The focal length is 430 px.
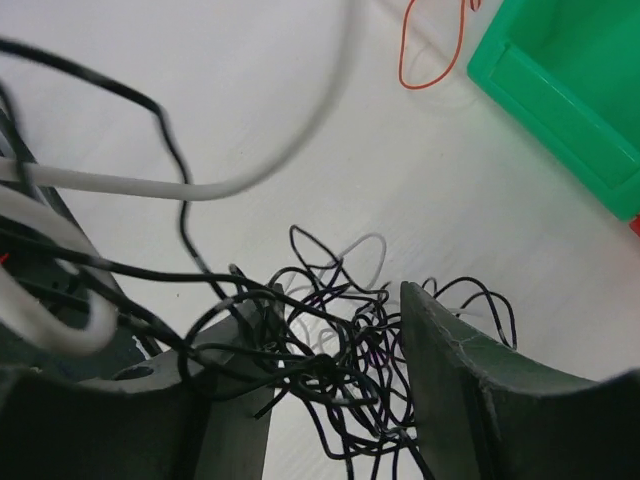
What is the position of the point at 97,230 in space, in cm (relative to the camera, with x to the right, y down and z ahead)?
(-17.5, -0.8, 35.0)

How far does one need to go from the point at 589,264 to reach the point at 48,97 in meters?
0.455

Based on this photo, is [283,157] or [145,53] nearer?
[283,157]

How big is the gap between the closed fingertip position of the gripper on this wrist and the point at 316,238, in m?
0.137

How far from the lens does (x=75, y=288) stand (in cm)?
34.1

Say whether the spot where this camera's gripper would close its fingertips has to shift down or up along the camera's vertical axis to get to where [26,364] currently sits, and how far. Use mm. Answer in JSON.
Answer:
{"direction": "down", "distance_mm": 77}

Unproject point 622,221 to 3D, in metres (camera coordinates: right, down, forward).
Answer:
(0.150, -0.009, 0.205)

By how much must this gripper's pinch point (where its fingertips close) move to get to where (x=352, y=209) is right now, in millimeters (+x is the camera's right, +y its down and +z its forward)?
(14, -37, 131)

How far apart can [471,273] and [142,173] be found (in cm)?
25.9

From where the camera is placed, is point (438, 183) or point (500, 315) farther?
point (438, 183)

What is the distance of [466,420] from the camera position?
0.068 meters

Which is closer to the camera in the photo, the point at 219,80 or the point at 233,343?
the point at 233,343

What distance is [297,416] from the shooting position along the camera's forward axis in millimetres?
264

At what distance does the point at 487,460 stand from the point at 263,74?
0.318 m

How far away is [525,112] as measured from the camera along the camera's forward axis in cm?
22.4

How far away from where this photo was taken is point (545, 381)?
63 mm

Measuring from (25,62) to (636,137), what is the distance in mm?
511

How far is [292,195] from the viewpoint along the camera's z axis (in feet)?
0.978

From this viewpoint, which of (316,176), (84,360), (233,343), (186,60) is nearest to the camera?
(233,343)

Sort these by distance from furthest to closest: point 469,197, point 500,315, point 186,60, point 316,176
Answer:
point 186,60
point 316,176
point 469,197
point 500,315

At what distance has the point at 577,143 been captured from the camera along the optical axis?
0.687ft

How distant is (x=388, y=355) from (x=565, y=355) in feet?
0.311

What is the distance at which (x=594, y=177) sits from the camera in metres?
0.206

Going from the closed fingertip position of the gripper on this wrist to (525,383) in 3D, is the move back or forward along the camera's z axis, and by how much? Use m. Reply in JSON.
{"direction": "back", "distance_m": 0.087}

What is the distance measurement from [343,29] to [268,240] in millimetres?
162

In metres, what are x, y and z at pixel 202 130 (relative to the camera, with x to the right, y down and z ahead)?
(-0.089, -0.084, 0.337)

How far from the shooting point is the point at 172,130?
34.6cm
